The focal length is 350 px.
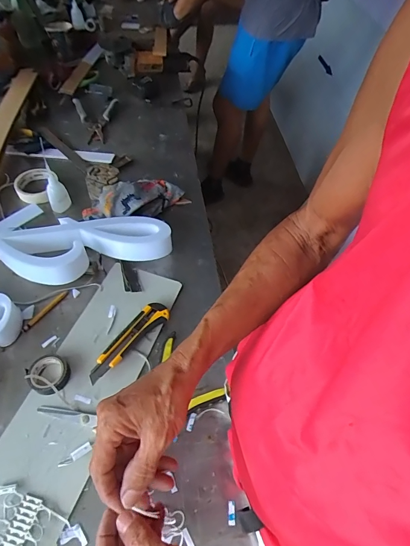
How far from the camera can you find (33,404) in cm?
50.0

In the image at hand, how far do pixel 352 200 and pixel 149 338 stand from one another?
38.0cm

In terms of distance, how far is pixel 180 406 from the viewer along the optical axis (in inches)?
12.57

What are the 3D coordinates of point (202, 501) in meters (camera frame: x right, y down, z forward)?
(-0.003, 0.294, 0.446)

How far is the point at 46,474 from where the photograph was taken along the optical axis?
453 millimetres

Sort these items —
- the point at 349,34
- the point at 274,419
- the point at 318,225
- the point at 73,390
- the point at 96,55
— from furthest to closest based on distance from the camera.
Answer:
1. the point at 349,34
2. the point at 96,55
3. the point at 73,390
4. the point at 318,225
5. the point at 274,419

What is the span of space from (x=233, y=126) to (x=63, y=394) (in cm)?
146.5

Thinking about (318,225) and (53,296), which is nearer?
(318,225)

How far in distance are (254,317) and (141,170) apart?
56.6 cm

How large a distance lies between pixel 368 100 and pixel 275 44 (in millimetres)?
1254

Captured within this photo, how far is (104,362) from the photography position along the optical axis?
52.6 cm

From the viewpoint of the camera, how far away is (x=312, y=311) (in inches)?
12.34

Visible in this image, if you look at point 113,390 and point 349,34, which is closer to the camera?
point 113,390

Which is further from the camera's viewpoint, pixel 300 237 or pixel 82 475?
pixel 82 475

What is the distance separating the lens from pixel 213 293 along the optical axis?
0.638m

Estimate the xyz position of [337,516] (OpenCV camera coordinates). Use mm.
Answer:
(99, 181, 257)

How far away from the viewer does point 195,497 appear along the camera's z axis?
44.7 centimetres

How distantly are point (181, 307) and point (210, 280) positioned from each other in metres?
0.080

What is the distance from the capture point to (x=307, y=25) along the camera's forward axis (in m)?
1.318

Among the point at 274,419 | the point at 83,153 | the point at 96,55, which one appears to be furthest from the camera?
the point at 96,55

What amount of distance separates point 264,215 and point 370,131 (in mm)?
1642

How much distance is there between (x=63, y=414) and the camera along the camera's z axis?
19.40 inches

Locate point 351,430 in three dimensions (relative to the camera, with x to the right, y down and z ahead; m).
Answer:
(0.105, 0.113, 0.247)
